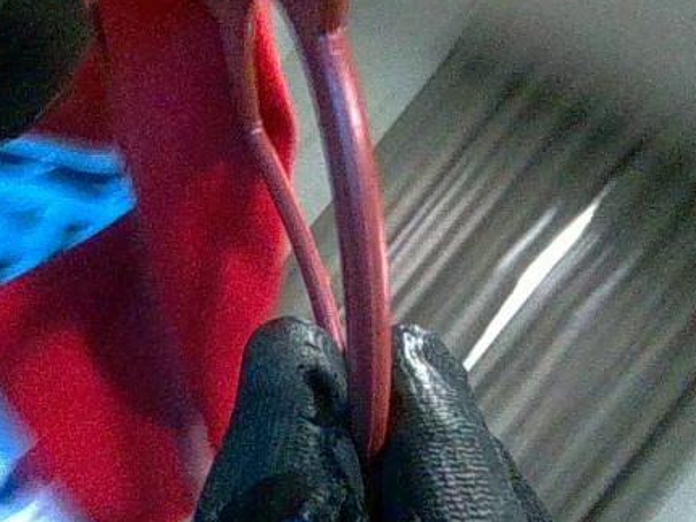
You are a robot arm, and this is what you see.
The distance from the camera to the spot at (415, 354) is 79 mm.
The z-distance from the camera to the spot at (525, 506) is 67 mm.
Seen from the camera, the spot at (402, 377) lies at a depth of 75 mm.
The segment joining the spot at (402, 377) and the spot at (415, 354) has a length of 5 mm.
The spot at (383, 453) appears at a camera distance of 69 mm.
Along the camera's viewing axis, the spot at (236, 453) is 65 mm out.
The range from the camera to the spot at (399, 453) is 67 mm.
